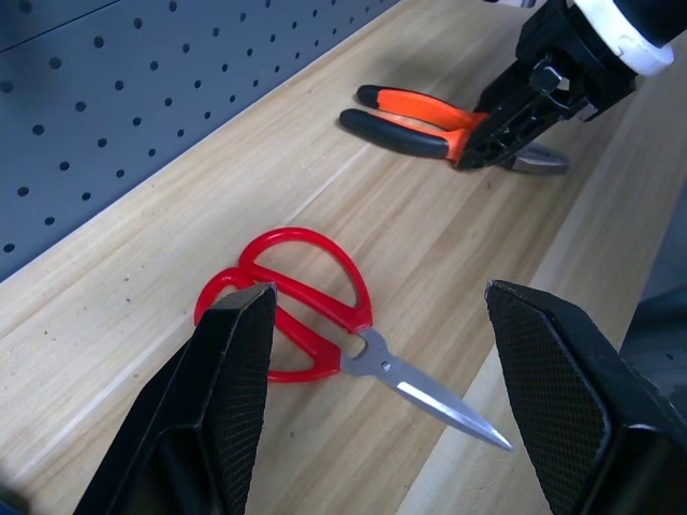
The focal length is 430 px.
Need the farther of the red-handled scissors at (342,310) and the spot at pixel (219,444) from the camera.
the red-handled scissors at (342,310)

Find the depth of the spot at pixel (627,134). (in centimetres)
approx. 30.9 cm

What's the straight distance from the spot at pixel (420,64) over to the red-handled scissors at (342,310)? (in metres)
approx. 0.242 m

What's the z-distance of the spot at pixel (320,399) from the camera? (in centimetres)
approx. 19.7 cm

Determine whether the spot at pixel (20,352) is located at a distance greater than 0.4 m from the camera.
no

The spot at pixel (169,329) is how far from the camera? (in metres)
approx. 0.213 m

